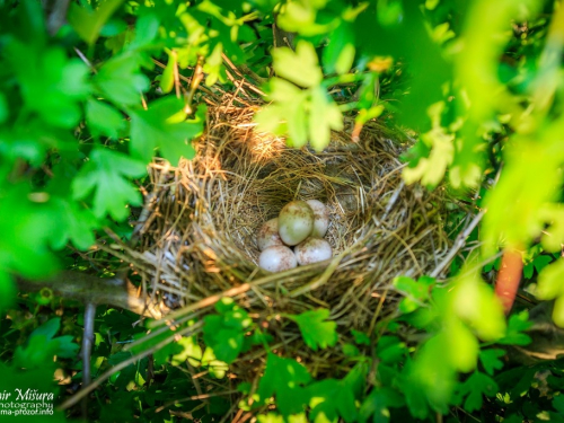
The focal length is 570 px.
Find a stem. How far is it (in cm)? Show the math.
Position in the image: (87, 351)
Edges: (84, 417), (89, 302)
Size in pixels = √((89 − 84)² + (417 − 302)²) = 115 px
Real size ≈ 5.5 cm
Depth = focal length × real size / size in pixels = 570 × 5.5 / 115 = 27.3 cm
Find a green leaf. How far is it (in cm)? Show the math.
Position in the image: (50, 82)
Edges: (12, 40), (79, 120)
Size in pixels = √((79 − 12)² + (120 − 40)²) = 104 px
Real size ≈ 3.3 cm
Depth = focal length × real size / size in pixels = 570 × 3.3 / 104 = 18.1 cm
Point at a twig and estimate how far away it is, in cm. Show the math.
Position in the image: (124, 366)
Edges: (59, 406), (201, 322)
Size in pixels = √((201 − 59)² + (406 − 322)²) = 165 px
Real size ≈ 6.6 cm
Depth = focal length × real size / size in pixels = 570 × 6.6 / 165 = 22.8 cm
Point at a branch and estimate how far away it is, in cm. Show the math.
Position in the image: (95, 291)
Edges: (18, 278), (160, 311)
Size in pixels = √((160 − 18)² + (311 − 278)²) = 146 px
Real size ≈ 7.0 cm
Depth = focal length × real size / size in pixels = 570 × 7.0 / 146 = 27.3 cm
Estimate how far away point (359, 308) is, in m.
0.28
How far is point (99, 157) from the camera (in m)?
0.22
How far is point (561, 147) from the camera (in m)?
0.16
